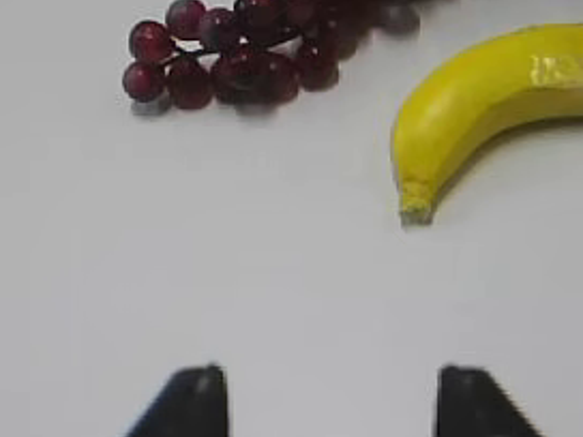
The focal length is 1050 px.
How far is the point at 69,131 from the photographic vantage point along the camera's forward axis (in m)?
0.415

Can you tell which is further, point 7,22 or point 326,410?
point 7,22

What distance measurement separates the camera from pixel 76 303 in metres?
0.369

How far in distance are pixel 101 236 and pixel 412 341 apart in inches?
4.72

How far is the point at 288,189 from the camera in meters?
0.388

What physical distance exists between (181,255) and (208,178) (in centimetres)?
3.5

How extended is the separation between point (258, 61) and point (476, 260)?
11.2 centimetres

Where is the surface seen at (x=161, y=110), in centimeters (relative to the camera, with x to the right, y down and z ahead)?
(-5.1, -4.3, 41.6)

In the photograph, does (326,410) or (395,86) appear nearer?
(326,410)

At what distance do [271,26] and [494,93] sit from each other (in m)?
0.090

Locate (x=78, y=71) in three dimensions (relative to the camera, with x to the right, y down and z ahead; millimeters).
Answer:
(-88, -61, 433)

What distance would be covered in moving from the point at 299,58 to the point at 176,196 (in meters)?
0.073

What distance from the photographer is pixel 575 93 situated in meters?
0.369

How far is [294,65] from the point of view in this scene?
408 mm

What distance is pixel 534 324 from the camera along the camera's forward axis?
1.133 ft

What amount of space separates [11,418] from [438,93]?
18.0 cm

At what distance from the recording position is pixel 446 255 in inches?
14.34

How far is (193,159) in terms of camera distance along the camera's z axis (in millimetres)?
401

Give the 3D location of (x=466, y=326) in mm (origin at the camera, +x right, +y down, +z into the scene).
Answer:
(57, 35, 348)

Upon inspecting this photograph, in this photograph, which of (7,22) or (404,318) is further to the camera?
(7,22)

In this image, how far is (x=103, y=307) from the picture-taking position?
14.48 inches
